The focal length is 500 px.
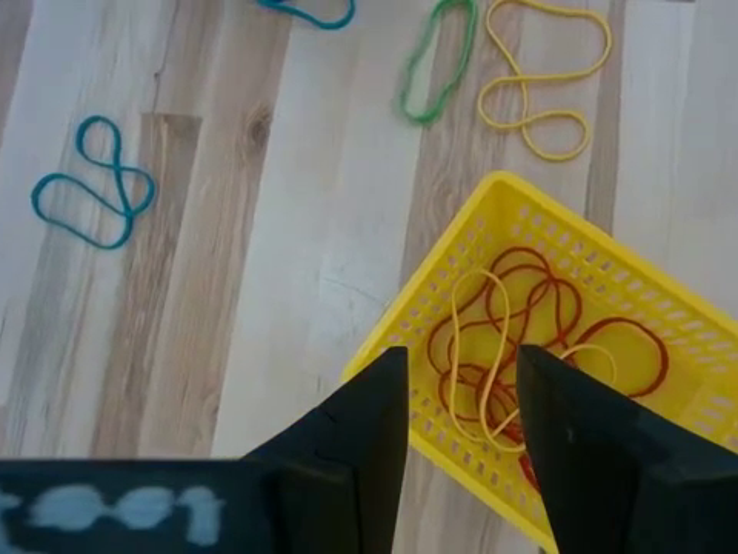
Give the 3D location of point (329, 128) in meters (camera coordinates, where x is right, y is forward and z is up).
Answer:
(-0.021, 0.285, 0.084)

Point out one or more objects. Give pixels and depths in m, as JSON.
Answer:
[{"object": "yellow bin", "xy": [726, 391], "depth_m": 0.209}]

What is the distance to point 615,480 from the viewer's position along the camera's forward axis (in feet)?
0.20

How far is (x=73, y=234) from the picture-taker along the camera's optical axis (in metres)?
0.31

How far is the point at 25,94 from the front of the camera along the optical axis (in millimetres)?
334

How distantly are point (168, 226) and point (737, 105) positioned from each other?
316 millimetres

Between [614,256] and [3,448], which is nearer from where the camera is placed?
[614,256]

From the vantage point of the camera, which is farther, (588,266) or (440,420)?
(440,420)

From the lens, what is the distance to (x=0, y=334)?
31.7cm

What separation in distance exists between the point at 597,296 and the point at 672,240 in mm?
50

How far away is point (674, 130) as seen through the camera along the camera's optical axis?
0.24 metres

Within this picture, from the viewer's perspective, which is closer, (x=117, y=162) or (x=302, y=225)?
(x=302, y=225)

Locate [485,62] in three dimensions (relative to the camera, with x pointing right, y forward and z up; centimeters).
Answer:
(6.4, 26.9, 11.8)

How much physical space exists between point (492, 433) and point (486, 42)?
0.683 feet

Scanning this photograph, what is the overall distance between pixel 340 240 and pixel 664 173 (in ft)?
0.57

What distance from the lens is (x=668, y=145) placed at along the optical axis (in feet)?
0.79

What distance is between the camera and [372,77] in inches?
11.13

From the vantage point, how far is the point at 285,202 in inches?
11.24
